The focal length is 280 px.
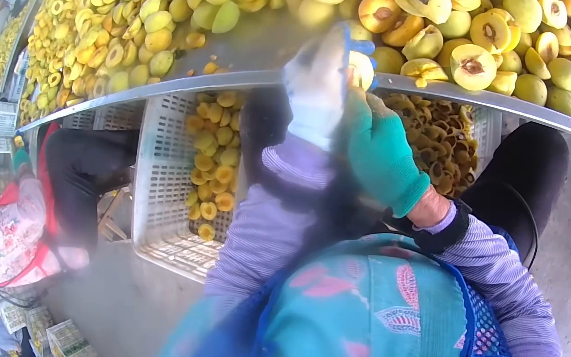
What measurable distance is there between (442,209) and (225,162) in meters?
0.691

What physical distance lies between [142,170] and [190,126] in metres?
0.204

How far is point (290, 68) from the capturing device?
24.7cm

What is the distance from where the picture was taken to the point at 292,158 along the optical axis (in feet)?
0.870

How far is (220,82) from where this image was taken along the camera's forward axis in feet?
1.404

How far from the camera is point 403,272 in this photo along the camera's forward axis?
0.224m

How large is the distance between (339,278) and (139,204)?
0.666 m

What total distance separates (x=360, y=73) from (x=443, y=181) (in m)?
0.352

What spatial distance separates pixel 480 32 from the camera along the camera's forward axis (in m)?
0.257

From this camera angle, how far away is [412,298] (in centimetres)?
20.1

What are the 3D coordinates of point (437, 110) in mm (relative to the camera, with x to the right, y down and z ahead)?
(338, -166, 544)

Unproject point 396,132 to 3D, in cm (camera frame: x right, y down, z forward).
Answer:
(10.2, -4.5, 23.9)

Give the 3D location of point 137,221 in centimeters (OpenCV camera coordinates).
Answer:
(-42.8, 10.8, 69.8)

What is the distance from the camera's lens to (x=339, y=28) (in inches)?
8.78

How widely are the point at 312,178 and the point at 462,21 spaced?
0.291 meters

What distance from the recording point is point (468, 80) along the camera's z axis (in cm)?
26.1

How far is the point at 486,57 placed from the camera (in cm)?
23.7
